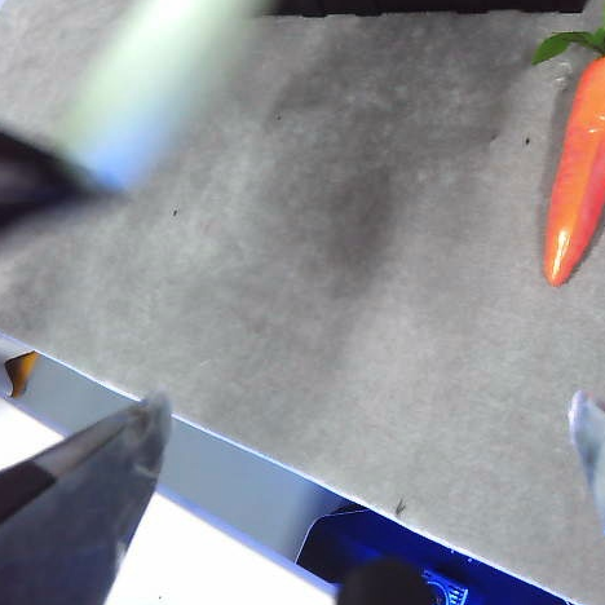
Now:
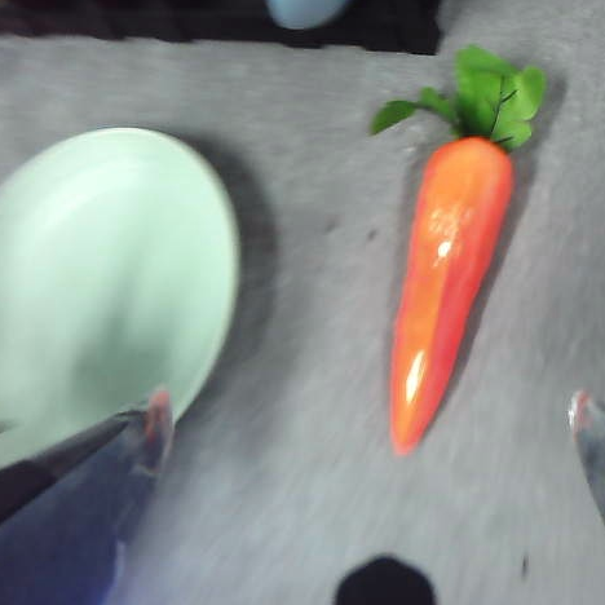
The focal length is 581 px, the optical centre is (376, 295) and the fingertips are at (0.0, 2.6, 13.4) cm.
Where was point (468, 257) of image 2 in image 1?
out of view
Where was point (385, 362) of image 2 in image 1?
[538, 228]
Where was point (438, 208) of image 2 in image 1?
[590, 102]
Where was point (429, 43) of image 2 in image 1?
[579, 0]
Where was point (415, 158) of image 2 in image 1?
[565, 85]
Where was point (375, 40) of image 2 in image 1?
out of view
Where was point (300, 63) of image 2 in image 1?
[469, 24]
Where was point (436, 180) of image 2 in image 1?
[588, 83]
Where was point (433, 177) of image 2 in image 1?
[586, 82]
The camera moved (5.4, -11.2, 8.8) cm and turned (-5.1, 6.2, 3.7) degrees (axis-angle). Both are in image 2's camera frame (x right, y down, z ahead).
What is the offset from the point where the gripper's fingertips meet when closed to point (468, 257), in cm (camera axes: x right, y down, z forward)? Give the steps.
In image 1: out of view, so can't triangulate
Depth by eye ≈ 25.2 cm
Right of the camera = (x − centre x) × depth ÷ focal length = (468 − 376) × 25.2 ÷ 581 = 4.0 cm
Down from the camera = (y − centre y) × depth ÷ focal length = (257 − 295) × 25.2 ÷ 581 = -1.6 cm
Offset = (right, down, depth) − fingertips = (4.0, -1.6, 25.2) − (0.0, 2.6, 13.4) = (4.0, -4.2, 11.8) cm
Would closing now pinch that exact spot? no
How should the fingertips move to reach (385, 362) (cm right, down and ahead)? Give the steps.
In image 1: (538, 228)
Lens distortion: small
Corrected for the turn = (538, 228) rotated by (5.1, -6.2, -3.7) degrees = (468, 169)
Shift in y = 169 − 362 = -193 px
Pixels from centre = 169 − 295 = -126 px
Depth = (focal length × move down − pixels from centre × move ahead) ÷ shift = (581 × (-11.2) − (-126) × 8.8) ÷ (-193) = (-6507.2 − (-1108.8)) ÷ (-193) = -5398.4 ÷ (-193) = 28.0 cm
Right of the camera = (x − centre x) × depth ÷ focal length = (385 − 376) × 28.0 ÷ 581 = 0.4 cm
Down from the camera = (y − centre y) × depth ÷ focal length = (362 − 295) × 28.0 ÷ 581 = 3.2 cm
Offset = (right, down, depth) − fingertips = (0.4, 3.2, 28.0) − (0.0, 2.6, 13.4) = (0.4, 0.6, 14.6) cm
Would closing now pinch that exact spot? no
